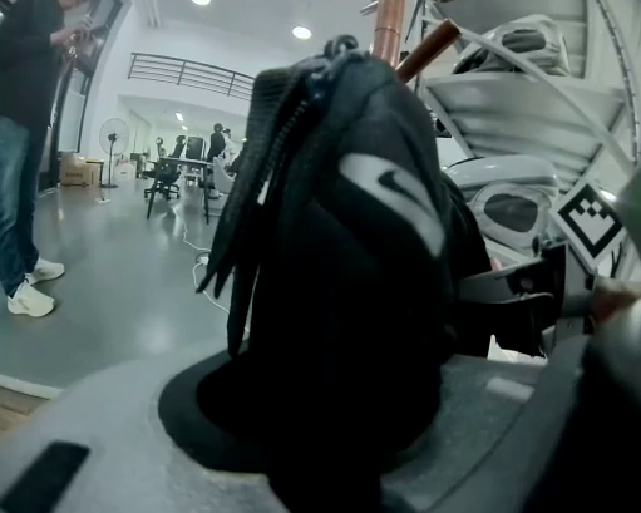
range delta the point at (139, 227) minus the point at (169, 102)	-1.45 m
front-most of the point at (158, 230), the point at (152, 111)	the point at (158, 230)
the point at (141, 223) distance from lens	1.57 m
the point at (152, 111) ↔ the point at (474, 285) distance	6.21 m
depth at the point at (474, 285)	0.16 m
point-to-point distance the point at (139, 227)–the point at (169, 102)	4.21 m
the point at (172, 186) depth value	2.74 m
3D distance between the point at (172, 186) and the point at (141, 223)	1.67 m
